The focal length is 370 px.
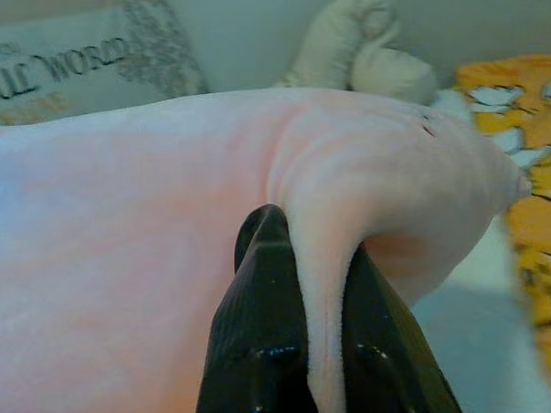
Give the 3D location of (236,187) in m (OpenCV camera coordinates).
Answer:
(-0.013, -0.006, 0.125)

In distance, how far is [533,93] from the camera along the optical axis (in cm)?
75.9

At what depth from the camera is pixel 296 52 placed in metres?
0.967

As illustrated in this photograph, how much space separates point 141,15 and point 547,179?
1.015 meters

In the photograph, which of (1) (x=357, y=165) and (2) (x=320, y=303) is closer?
(2) (x=320, y=303)

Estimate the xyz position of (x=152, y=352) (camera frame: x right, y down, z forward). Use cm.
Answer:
(-3.0, 3.5, 9.0)

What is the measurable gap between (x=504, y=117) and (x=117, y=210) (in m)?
0.768

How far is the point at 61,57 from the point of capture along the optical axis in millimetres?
817

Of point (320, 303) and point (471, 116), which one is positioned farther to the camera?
point (471, 116)

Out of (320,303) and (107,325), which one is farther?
(107,325)

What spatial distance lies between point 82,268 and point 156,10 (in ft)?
3.801

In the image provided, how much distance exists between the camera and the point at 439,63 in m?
0.959

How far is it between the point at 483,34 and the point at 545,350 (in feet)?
2.747

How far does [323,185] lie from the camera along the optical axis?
0.265 ft

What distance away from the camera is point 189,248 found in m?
0.113

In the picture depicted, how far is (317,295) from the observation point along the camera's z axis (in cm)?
6.2

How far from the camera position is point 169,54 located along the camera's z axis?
3.567 feet

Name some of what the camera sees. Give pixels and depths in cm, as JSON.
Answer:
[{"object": "pink ridge", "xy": [159, 211], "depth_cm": 12.3}]
